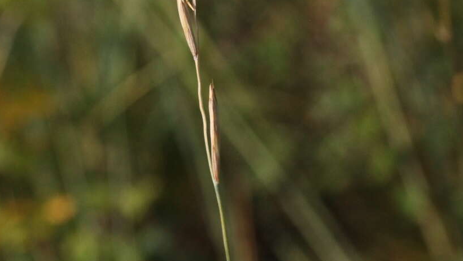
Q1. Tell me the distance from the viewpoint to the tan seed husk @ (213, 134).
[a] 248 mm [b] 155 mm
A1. [a] 248 mm

